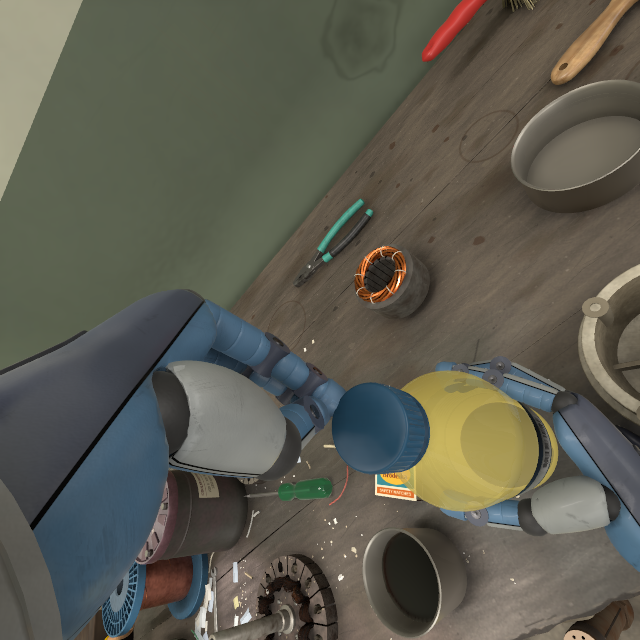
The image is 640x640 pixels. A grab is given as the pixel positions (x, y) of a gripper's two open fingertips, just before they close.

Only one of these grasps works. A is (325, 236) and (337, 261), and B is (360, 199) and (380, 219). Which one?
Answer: A

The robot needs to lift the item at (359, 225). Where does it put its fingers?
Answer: [[323, 233], [340, 264]]

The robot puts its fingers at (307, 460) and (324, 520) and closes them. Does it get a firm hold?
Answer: Yes

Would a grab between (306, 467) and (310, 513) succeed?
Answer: Yes

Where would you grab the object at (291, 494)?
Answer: [[307, 472], [308, 508]]

